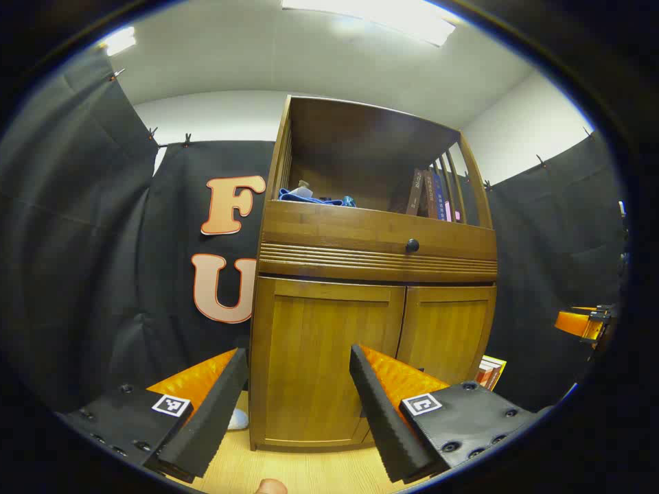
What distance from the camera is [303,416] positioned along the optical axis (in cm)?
32.4

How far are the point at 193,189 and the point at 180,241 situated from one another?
0.943 ft

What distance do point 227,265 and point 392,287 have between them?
0.688m

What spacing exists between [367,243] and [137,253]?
884mm

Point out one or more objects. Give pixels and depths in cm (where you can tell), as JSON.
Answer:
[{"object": "blue cloth", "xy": [308, 200]}, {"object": "dark knob", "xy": [412, 244], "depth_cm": 39.6}, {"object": "wooden shoe cabinet", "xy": [374, 261], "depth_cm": 38.9}, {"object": "floor", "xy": [298, 470]}]

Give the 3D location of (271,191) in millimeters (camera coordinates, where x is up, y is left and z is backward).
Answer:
(124, 111, -407)

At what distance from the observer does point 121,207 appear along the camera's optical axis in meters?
0.557

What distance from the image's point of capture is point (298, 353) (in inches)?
13.38

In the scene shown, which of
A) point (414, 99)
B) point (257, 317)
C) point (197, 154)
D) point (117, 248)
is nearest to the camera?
point (257, 317)

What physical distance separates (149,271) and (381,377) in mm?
956

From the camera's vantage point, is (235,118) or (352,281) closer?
(352,281)

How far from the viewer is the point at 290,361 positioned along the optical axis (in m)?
0.335

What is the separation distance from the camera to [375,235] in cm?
39.8

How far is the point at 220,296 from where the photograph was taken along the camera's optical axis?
805mm

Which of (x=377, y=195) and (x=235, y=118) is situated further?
(x=235, y=118)

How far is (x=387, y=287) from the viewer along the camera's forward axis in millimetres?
382

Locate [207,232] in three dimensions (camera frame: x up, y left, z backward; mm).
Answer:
(74, 518, -835)

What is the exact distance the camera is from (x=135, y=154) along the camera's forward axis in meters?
0.577
